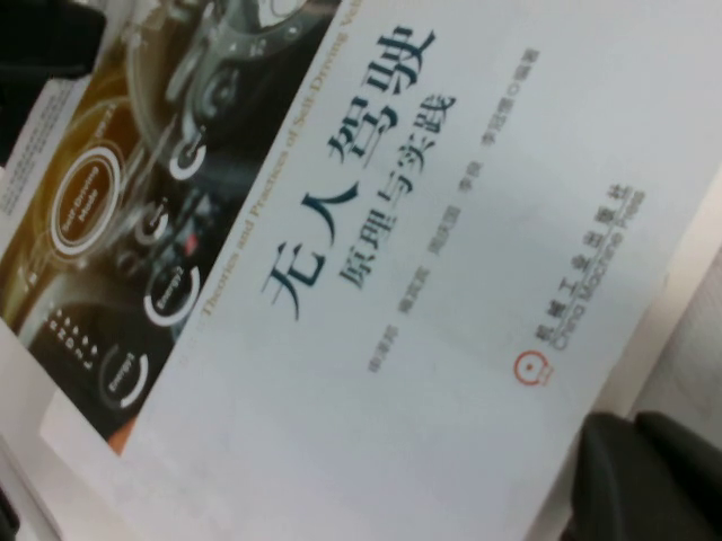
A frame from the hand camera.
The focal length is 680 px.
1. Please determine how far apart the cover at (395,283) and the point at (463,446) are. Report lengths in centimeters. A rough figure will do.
3 centimeters
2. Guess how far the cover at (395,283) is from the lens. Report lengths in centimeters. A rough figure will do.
14 centimeters
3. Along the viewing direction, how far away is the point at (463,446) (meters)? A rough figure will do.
0.12 meters
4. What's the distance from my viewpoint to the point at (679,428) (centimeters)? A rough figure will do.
11 centimeters
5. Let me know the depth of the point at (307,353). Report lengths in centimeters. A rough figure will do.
15 centimeters
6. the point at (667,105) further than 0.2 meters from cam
No
